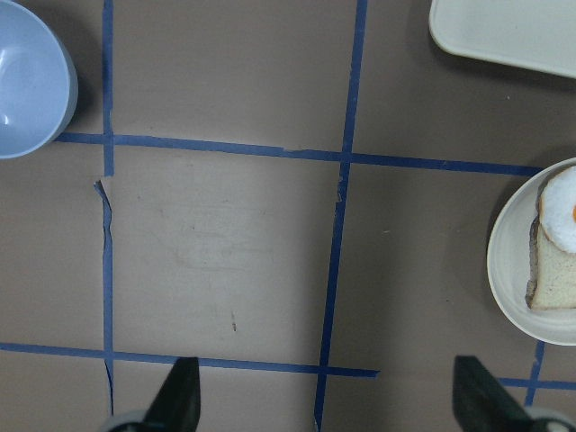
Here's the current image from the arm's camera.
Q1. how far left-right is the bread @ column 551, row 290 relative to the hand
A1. Approximately 25.7cm to the right.

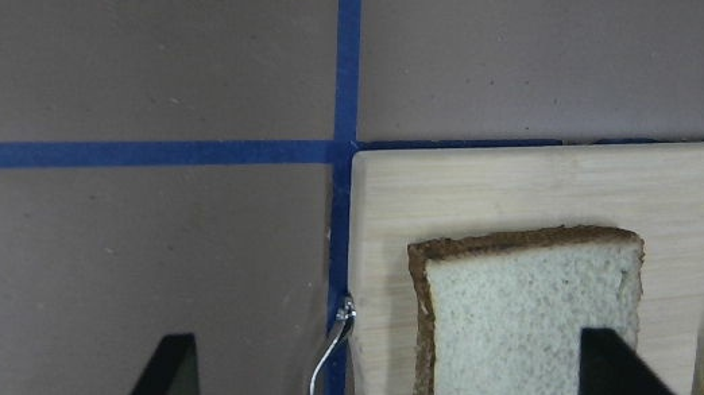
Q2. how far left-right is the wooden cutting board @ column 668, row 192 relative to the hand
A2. Approximately 14.1cm to the right.

